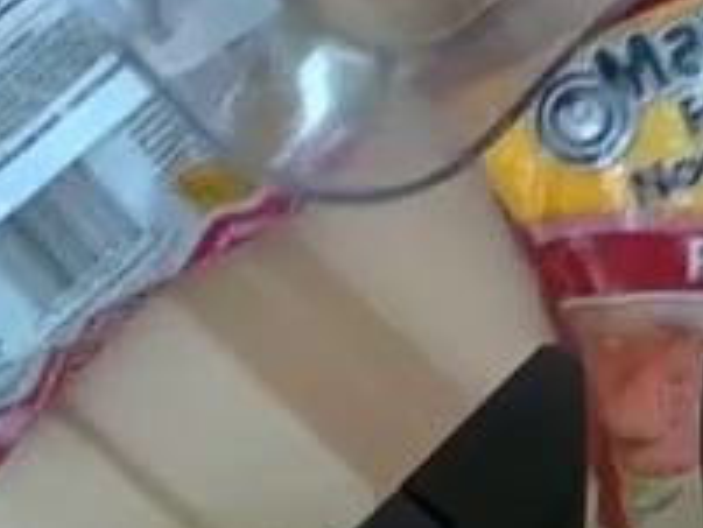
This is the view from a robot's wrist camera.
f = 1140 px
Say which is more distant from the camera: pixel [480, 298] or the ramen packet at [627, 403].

pixel [480, 298]

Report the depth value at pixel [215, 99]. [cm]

24.9 centimeters

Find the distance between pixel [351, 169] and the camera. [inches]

11.2 inches

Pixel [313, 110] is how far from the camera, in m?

0.267 meters

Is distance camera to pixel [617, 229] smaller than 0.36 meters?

yes

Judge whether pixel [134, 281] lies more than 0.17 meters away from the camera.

yes

